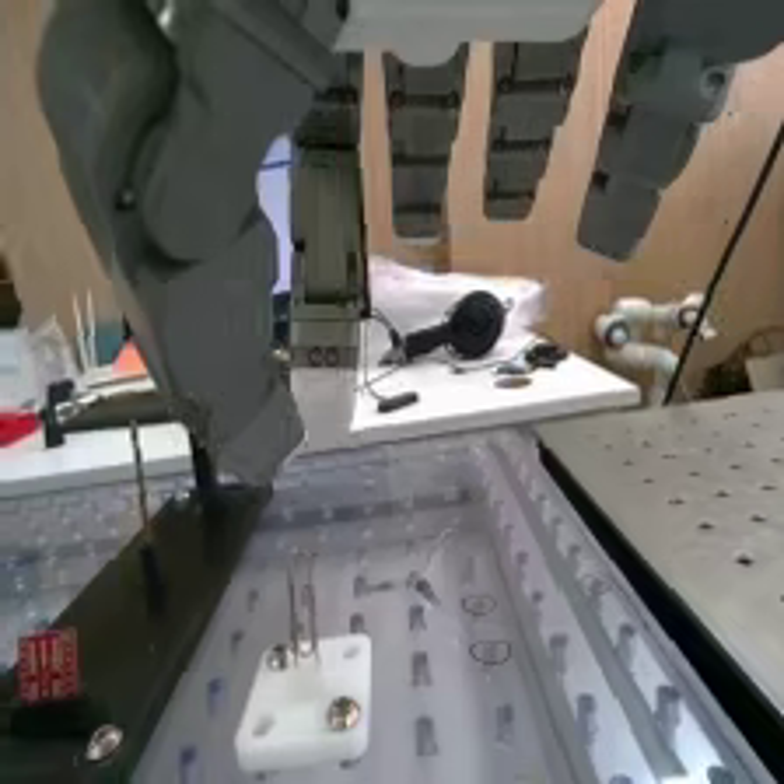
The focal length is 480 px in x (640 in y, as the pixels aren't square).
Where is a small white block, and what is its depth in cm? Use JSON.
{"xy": [306, 705], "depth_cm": 15.4}
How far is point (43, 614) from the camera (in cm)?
23.3
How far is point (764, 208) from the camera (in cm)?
263.7
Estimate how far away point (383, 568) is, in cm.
23.0
